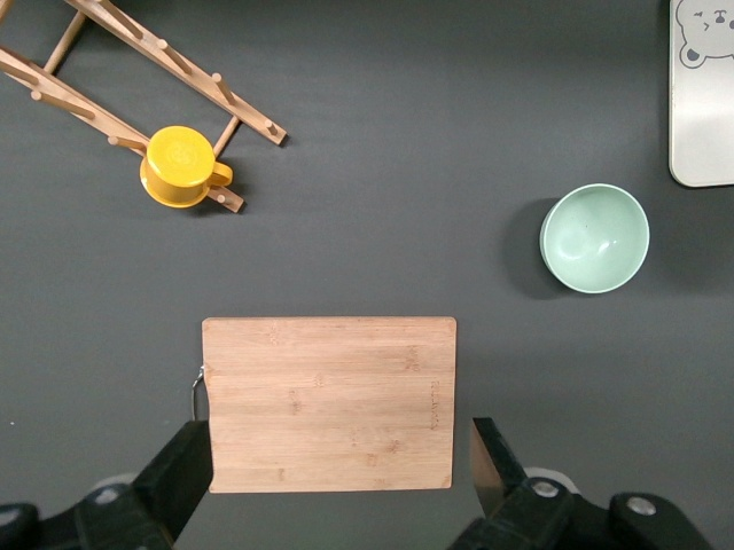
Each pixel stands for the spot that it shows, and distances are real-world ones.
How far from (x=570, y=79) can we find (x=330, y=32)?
1.035 feet

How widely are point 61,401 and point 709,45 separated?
3.179ft

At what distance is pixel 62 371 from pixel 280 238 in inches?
13.29

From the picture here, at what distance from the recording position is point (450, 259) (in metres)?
0.591

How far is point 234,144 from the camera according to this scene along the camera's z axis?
563mm

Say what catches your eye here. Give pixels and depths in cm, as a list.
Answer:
- wooden cutting board (334, 377): 58.6 cm

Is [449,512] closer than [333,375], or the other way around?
[333,375]

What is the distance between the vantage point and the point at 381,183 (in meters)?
0.577

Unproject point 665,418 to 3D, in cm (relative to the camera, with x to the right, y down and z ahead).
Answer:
(42.2, 19.9, 62.9)

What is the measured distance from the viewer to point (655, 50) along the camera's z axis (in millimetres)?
576

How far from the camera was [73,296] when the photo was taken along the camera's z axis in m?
0.571

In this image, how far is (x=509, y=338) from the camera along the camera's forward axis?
23.87 inches

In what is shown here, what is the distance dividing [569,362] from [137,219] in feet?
1.995

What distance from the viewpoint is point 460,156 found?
0.578 metres

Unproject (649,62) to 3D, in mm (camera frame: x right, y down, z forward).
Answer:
(366, -285, 578)

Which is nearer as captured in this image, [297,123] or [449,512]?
[297,123]

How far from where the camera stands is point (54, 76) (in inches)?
21.36
